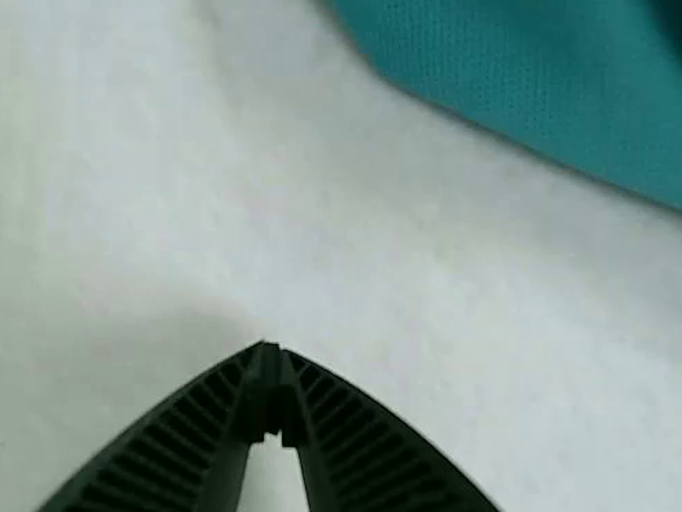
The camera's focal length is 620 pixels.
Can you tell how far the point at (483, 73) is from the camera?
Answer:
Somewhere near 15.3 cm.
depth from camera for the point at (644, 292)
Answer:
About 14.7 cm from the camera.
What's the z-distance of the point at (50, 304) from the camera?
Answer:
It's about 14.5 cm away.
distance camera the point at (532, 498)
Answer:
Somewhere near 13.8 cm.
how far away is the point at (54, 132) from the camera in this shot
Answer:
Maybe 15.3 cm.
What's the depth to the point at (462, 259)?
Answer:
Depth: 14.8 cm.
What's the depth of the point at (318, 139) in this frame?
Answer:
It's 15.4 cm away.
